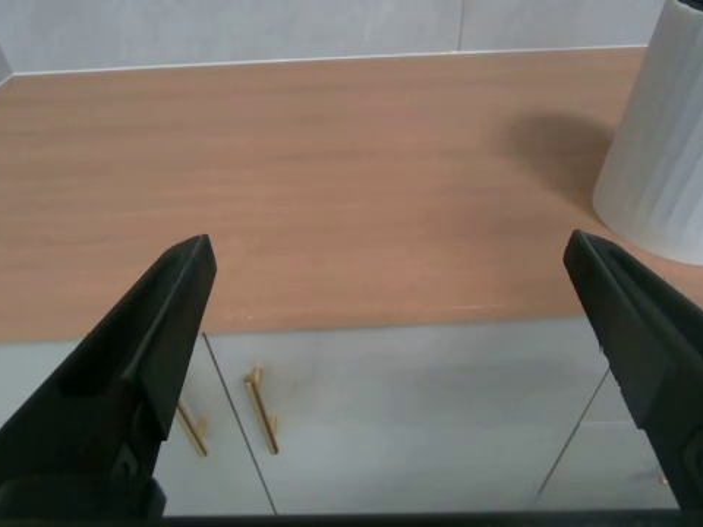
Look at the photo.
> Figure out whether point x=646, y=233 or point x=221, y=486 is nearer the camera.
Point x=646, y=233, I think.
> which one closer to camera, point x=322, y=221 or point x=353, y=95?
I'd say point x=322, y=221.
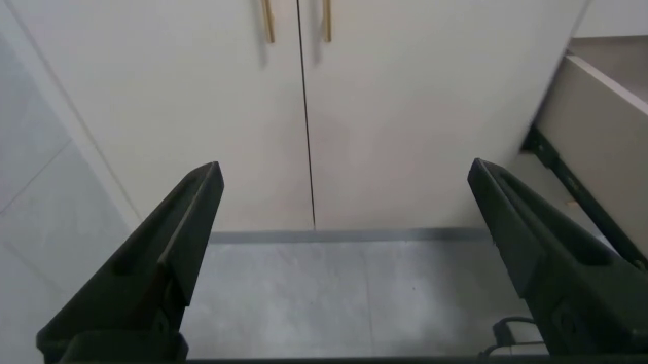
> Figure out whether point x=607, y=57 or point x=351, y=190 is nearer the camera.
Point x=607, y=57, I think.
> which one closer to camera, point x=143, y=33 or point x=61, y=250?
I'd say point x=143, y=33.
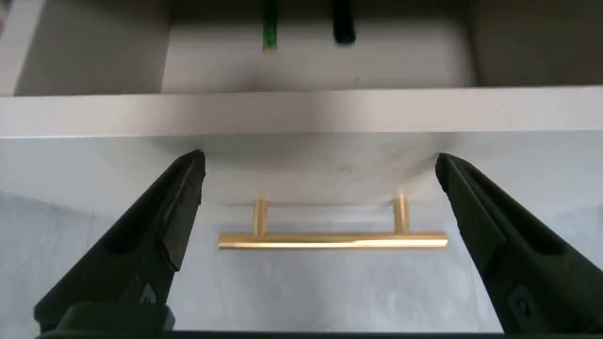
> Figure out whether point x=382, y=300 or point x=40, y=52 is nearer the camera.
Point x=40, y=52, I think.
> which one closer to camera, point x=432, y=115 or point x=226, y=313?
I'd say point x=432, y=115.
